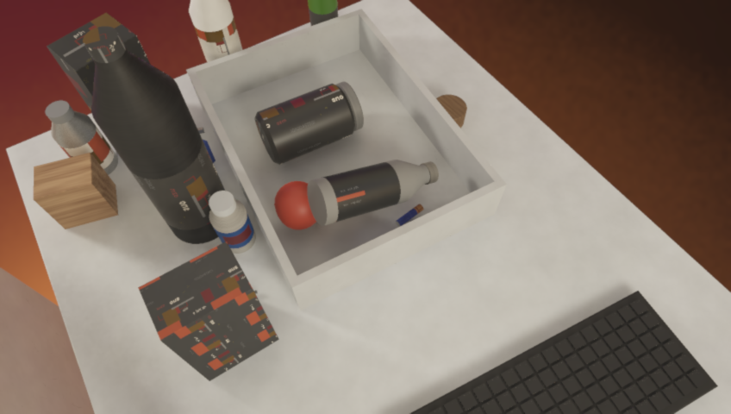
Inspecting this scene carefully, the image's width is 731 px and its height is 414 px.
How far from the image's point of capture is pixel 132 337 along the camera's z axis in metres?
0.614

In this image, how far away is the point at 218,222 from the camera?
61.3cm

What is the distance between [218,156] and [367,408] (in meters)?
0.427

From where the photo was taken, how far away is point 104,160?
0.725 m

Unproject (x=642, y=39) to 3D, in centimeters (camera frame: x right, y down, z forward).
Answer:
(105.0, -63.5, 188.6)

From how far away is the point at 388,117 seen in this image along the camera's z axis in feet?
2.608

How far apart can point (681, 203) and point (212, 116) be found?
1.421m

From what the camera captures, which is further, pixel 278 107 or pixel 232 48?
pixel 232 48

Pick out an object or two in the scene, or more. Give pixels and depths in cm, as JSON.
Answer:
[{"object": "battery", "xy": [409, 215], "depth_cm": 68.8}]

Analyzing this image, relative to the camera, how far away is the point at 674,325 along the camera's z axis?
2.022 ft

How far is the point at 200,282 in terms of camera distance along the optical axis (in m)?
0.478

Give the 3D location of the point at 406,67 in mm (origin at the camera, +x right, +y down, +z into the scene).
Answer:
(62, -210, 752)

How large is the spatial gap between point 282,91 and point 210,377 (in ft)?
1.521

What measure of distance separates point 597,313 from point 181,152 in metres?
0.525

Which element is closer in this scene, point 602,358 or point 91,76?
point 602,358

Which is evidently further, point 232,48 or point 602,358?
point 232,48

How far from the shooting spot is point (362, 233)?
2.248 feet

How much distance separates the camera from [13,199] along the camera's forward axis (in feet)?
5.021
